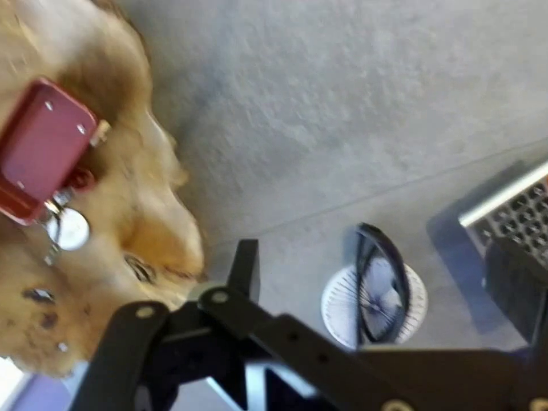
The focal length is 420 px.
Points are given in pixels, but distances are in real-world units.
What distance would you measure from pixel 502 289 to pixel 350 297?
267mm

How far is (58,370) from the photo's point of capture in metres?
0.359

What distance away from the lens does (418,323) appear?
41.9 centimetres

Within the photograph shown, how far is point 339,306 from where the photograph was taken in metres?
0.409

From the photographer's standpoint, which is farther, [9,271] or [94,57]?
[9,271]

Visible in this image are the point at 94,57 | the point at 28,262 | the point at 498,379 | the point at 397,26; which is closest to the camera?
the point at 498,379

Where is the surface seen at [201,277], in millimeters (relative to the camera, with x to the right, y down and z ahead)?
(-59, 59, 345)

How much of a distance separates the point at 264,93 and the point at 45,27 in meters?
0.160

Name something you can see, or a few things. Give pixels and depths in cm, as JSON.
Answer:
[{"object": "round white tag", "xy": [68, 230], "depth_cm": 36.2}]

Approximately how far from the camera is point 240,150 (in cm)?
36.2

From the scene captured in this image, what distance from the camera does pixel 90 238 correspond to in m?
0.365

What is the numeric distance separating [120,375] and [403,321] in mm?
336

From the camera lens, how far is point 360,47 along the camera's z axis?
33.7 cm

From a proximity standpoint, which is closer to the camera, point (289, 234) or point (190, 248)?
point (190, 248)

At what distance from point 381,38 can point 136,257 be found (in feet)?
0.873

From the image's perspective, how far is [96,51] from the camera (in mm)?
304

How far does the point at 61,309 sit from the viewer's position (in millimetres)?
366

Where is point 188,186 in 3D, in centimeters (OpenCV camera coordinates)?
(-7.5, -1.6, 37.1)
